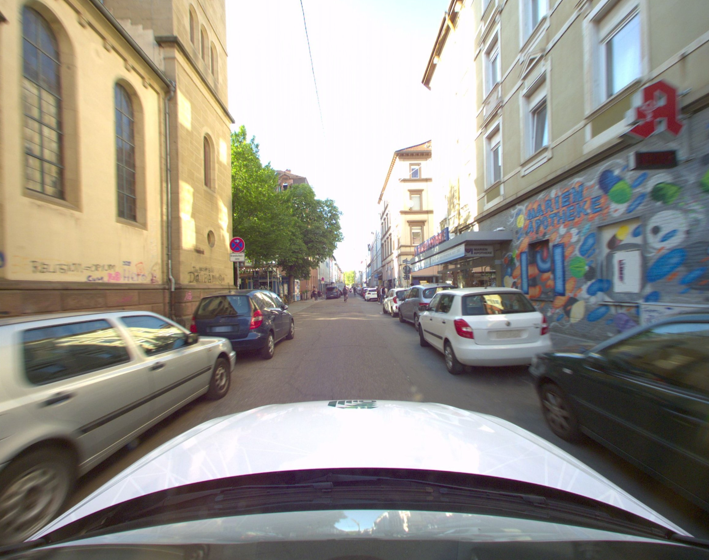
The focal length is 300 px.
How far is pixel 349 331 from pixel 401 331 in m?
1.77

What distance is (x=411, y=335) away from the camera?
9253mm

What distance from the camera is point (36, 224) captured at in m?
6.27

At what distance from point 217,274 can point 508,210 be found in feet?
41.2

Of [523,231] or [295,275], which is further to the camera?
[295,275]

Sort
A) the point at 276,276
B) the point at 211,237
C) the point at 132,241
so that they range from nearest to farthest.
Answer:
the point at 132,241, the point at 211,237, the point at 276,276

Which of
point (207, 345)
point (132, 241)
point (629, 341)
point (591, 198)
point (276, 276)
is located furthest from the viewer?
point (276, 276)

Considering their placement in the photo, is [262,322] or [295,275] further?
[295,275]

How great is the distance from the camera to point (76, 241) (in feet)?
23.6

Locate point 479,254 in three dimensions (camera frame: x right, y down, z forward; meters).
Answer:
(4.76, -0.97, 11.47)

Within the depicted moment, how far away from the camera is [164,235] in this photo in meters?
10.5

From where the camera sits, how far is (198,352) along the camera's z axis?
12.2 feet

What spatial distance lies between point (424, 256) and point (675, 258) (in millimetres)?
11283

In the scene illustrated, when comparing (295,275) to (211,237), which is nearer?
(211,237)

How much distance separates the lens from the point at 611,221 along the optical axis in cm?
659

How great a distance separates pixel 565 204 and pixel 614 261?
2.02 m

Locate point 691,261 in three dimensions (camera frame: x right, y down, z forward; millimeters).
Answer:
(5626, -290, 5095)

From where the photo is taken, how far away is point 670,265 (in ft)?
17.8

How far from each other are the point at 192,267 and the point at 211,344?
29.1 feet

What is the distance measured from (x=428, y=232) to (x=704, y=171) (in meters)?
28.3

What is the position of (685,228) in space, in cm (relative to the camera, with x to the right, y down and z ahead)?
(561, -86, 519)

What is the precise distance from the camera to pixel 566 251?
7.95 metres

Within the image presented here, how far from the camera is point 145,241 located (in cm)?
972
